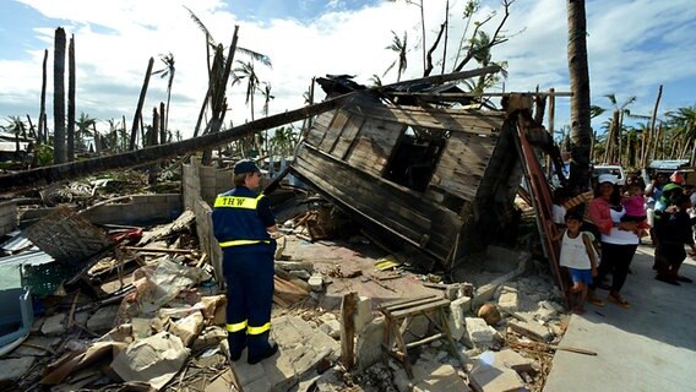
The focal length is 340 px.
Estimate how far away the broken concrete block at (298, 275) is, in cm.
550.0
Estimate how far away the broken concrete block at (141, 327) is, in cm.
418.4
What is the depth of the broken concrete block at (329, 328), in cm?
409.4
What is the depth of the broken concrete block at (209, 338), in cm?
384.8
